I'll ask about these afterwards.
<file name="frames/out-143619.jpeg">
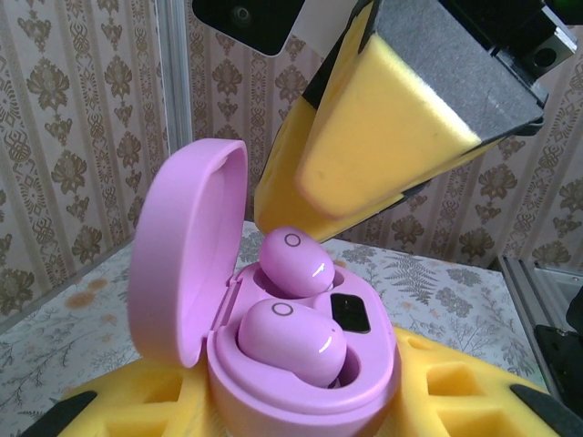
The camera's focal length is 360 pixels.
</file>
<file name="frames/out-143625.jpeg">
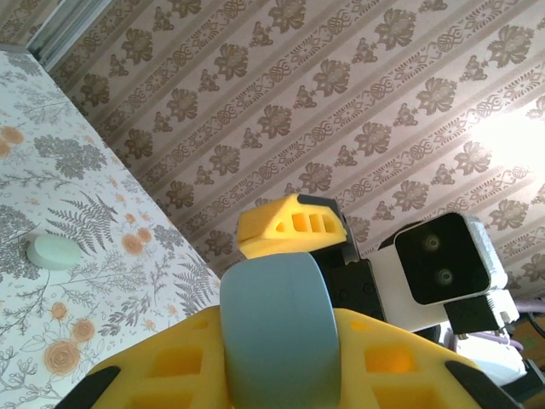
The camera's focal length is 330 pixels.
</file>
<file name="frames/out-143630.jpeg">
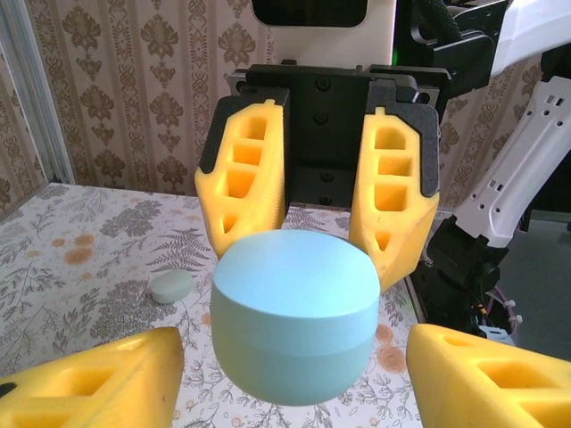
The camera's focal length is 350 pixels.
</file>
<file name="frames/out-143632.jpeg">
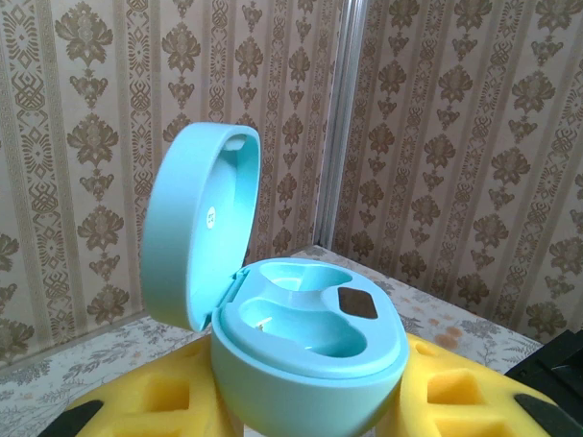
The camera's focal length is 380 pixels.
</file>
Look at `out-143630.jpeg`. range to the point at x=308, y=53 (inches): 5.8
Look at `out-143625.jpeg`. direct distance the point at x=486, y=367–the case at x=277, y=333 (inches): 17.0
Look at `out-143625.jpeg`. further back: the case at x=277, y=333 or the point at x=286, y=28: point at x=286, y=28
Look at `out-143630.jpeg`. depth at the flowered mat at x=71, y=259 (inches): 21.4
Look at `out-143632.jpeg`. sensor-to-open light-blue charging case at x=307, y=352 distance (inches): 2.6
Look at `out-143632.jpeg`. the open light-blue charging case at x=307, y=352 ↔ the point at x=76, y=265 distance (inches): 23.7
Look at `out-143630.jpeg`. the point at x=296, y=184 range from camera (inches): 6.7
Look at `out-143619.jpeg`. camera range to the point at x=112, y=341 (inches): 18.6
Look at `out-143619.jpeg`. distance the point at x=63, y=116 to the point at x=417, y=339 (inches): 24.9
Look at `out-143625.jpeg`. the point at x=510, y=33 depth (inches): 22.1
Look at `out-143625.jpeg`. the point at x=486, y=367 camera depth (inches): 15.1
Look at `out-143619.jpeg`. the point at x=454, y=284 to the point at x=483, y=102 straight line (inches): 24.5
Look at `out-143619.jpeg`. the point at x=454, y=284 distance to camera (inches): 25.1
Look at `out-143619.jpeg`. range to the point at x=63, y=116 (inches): 21.5
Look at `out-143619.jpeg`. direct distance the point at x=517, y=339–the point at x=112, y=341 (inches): 22.8
